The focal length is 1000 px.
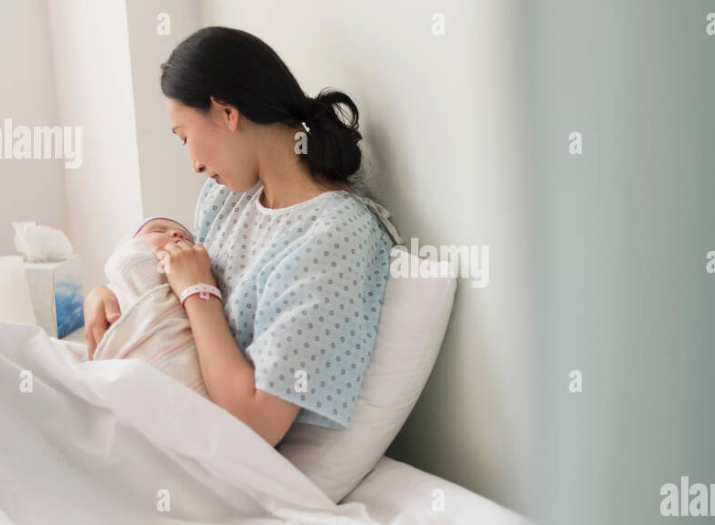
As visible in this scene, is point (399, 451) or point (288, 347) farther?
point (399, 451)

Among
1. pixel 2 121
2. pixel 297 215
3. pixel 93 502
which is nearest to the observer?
pixel 93 502

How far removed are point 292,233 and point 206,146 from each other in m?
0.22

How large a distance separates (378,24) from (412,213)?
0.28 metres

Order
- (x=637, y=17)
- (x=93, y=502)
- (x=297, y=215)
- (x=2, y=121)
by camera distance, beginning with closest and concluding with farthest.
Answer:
(x=637, y=17)
(x=93, y=502)
(x=297, y=215)
(x=2, y=121)

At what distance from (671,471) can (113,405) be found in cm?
93

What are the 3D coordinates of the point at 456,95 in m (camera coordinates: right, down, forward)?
(0.13, -0.21, 1.28)

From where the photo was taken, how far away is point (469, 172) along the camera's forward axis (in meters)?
1.28

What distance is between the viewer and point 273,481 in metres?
1.22

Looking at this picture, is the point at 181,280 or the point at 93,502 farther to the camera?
the point at 181,280

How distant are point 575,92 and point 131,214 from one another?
5.91 ft

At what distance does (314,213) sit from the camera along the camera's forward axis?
55.2 inches

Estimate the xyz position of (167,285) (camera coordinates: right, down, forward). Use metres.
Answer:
(-0.27, 0.03, 1.46)

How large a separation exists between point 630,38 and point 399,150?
1.09 meters

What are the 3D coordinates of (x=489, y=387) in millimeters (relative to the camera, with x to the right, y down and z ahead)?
(171, 162, 1284)

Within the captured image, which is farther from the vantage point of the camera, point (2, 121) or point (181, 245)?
point (2, 121)

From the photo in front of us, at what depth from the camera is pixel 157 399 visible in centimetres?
122

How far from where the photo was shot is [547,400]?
405 millimetres

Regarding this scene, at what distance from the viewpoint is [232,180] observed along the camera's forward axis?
1.52 metres

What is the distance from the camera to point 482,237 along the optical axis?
1.28 meters

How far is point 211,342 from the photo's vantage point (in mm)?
1339

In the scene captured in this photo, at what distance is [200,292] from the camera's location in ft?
4.62

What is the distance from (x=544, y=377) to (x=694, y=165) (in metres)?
0.10
